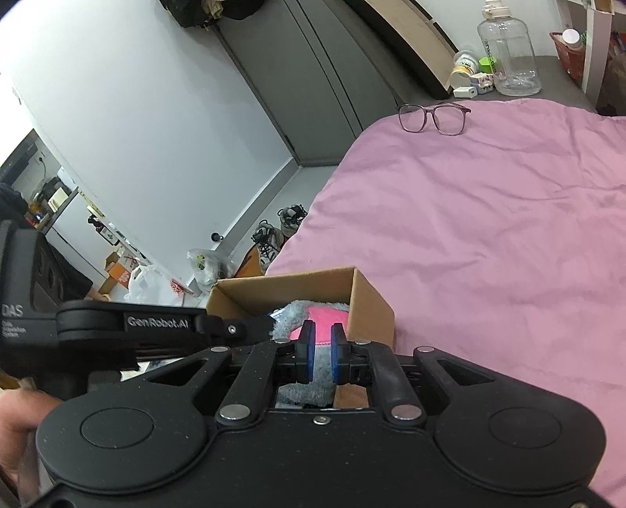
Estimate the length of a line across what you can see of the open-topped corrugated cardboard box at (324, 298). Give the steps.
Real size ≈ 16.2 cm
Opposite edges: (220, 280), (393, 311)
Size in the image = sqrt((393 - 220)^2 + (311 - 280)^2) = 176 px
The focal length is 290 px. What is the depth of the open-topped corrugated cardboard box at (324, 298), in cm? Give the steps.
Depth = focal length * real size / size in the image = 290 * 16.2 / 176 = 26.7 cm
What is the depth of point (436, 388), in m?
0.067
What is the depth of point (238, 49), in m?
1.117
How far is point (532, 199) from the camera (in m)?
0.264
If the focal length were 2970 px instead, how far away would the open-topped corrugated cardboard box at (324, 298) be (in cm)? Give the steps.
Depth = focal length * real size / size in the image = 2970 * 16.2 / 176 = 273.4 cm
